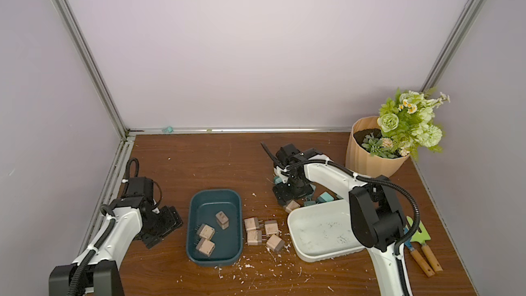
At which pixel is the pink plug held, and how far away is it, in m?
(205, 230), 0.916 m
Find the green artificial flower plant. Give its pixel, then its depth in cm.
(405, 122), 87.1 cm
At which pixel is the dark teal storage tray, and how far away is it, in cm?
(205, 205), 99.5 cm
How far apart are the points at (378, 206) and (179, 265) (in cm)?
58.7
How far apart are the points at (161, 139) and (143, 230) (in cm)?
67.0
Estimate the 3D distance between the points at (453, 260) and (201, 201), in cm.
79.9
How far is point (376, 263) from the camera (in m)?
0.627
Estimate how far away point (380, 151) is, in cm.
92.5
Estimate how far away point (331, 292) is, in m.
0.829
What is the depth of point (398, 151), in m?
0.929
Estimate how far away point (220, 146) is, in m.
1.193
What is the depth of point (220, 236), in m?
0.942
